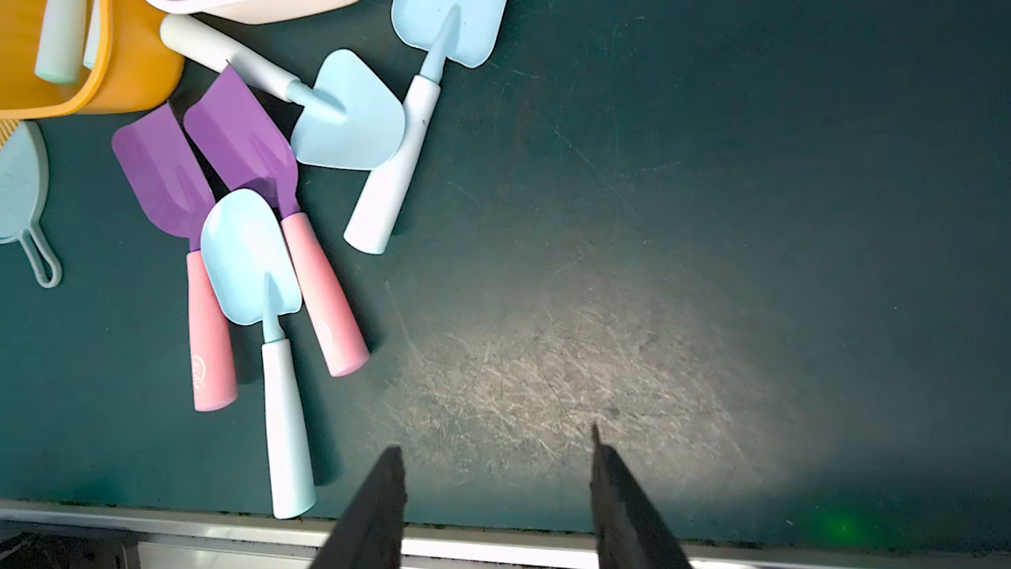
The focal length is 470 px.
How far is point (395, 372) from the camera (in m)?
0.305
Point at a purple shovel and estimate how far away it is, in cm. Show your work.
Location: (152, 148)
Edges: (145, 115), (235, 399)
Apparent span = sqrt((235 - 145)^2 + (399 - 115)^2) = 298 px
Physical span: about 20.0 cm
Depth = focal length * physical span / apparent span = 470 * 20.0 / 298 = 31.5 cm
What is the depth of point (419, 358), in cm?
29.9
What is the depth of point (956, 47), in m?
0.212
